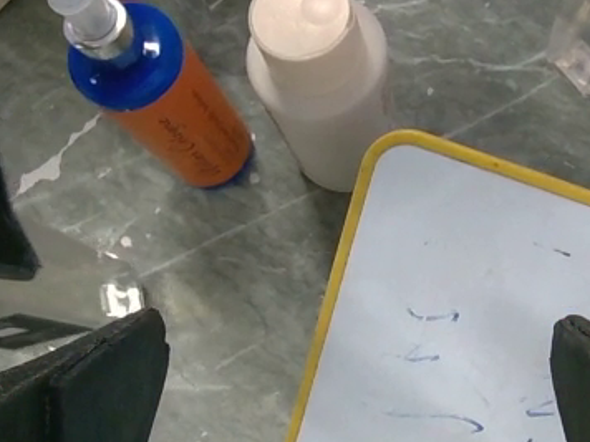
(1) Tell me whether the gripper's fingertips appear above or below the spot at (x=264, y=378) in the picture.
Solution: above
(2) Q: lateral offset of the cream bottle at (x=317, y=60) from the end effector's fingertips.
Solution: 0.026 m left
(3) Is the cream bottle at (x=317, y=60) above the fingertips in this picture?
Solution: yes
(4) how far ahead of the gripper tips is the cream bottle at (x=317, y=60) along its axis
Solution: approximately 0.159 m
